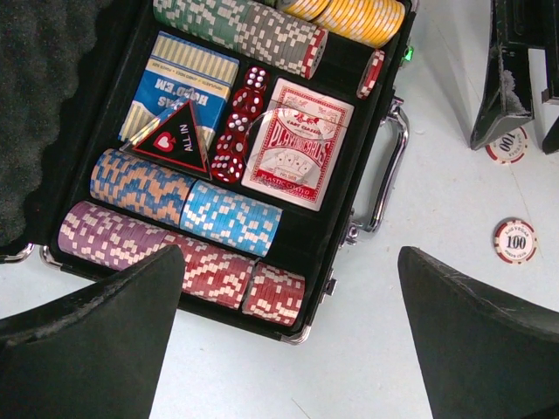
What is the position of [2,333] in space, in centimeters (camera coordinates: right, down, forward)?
(-5.0, 2.2, 6.9)

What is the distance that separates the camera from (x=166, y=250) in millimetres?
136

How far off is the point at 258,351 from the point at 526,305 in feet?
0.86

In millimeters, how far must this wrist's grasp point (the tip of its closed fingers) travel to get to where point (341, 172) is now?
161

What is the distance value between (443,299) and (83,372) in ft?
0.30

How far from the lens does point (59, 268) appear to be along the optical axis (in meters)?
0.28

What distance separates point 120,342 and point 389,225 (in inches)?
10.51

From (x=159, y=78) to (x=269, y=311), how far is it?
0.637 ft

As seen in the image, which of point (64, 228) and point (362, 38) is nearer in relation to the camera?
point (64, 228)

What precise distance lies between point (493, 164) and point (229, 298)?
260 mm

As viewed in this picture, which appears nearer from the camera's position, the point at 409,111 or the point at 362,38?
the point at 362,38

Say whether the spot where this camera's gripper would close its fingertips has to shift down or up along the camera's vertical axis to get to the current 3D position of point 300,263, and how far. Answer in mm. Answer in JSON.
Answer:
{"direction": "down", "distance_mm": 24}

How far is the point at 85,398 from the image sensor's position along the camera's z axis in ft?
0.27

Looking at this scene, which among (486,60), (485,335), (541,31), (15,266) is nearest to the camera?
(485,335)

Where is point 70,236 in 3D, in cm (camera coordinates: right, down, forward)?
(-14.4, 1.8, 26.4)

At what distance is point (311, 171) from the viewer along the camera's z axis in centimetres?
29.4

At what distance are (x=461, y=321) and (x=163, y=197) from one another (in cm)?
22.1

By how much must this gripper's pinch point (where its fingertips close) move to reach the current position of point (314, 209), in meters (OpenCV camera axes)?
(0.024, -0.018, 0.147)

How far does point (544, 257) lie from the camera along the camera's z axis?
33.3 cm

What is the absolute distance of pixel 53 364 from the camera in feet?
0.23

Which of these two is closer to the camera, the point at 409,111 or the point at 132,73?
the point at 132,73

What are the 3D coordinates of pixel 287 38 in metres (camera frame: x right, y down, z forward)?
(0.006, -0.126, 0.277)

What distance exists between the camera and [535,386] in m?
0.06

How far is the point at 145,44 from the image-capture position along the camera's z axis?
28.8 centimetres

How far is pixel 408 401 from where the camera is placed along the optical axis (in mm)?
322

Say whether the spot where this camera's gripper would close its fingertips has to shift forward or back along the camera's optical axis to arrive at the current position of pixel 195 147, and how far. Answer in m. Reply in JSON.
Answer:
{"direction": "forward", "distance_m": 0.134}

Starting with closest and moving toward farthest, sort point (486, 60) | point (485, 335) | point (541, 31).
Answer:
point (485, 335) → point (541, 31) → point (486, 60)
